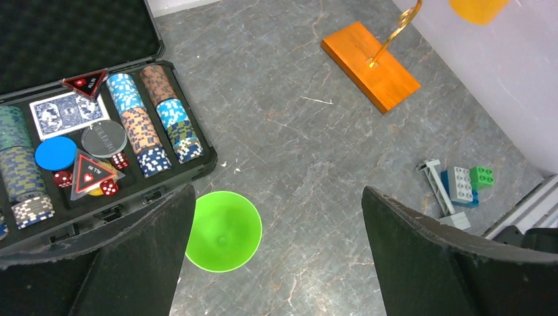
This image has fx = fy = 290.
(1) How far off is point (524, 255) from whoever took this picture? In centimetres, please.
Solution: Around 6.4 cm.
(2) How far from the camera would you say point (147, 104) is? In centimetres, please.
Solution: Approximately 44.7 cm.
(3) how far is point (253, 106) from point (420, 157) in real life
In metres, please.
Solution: That's roughly 0.353 m.
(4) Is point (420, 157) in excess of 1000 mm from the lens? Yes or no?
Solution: no
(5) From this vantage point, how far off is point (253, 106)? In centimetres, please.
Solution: Estimated at 54.5 cm.
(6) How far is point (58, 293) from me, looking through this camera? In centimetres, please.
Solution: I'd estimate 5.8 cm.
